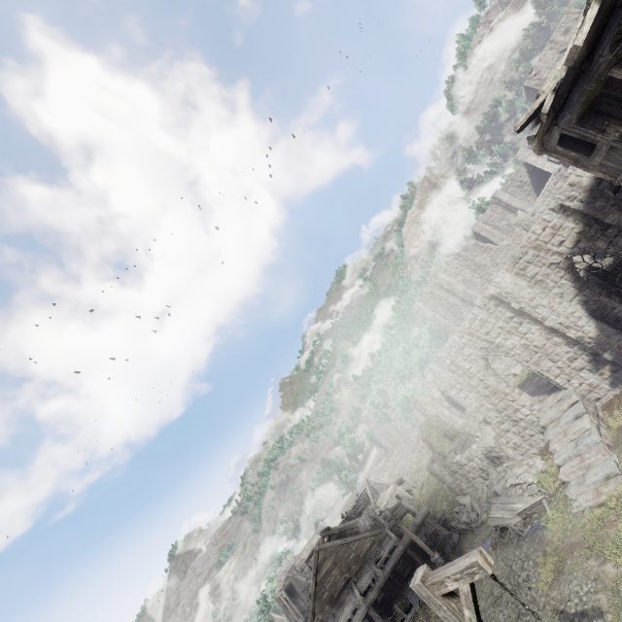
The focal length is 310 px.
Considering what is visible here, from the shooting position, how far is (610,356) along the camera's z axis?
14312mm

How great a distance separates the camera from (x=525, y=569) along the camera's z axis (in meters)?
13.4

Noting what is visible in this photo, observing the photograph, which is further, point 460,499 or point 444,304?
point 444,304

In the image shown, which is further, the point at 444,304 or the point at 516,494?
the point at 444,304

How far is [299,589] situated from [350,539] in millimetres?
37192

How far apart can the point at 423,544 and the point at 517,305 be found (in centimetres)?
1549

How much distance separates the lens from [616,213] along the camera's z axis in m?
12.6

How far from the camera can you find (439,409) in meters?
26.8

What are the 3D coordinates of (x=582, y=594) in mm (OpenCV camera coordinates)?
(8925, 9309, 10219)

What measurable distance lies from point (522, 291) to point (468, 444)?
15.4 metres

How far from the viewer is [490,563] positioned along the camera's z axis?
12.3 ft

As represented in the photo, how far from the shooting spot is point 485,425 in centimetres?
2077

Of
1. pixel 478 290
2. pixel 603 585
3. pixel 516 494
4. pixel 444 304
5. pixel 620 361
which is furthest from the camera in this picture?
pixel 444 304

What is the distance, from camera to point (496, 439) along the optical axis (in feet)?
63.0

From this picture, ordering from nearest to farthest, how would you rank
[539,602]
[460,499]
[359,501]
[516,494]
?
[539,602], [516,494], [460,499], [359,501]

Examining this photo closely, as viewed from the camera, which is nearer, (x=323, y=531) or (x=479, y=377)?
(x=479, y=377)

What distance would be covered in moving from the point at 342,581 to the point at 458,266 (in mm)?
32041

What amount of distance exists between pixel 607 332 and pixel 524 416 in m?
6.48

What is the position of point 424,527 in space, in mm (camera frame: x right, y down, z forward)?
(9892, 18893, 27172)

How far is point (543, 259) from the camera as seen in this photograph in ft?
48.9

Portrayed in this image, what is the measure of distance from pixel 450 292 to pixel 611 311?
2422 centimetres

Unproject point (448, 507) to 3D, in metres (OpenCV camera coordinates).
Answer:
(11.12, 15.91, 25.14)

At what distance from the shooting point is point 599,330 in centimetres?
1427
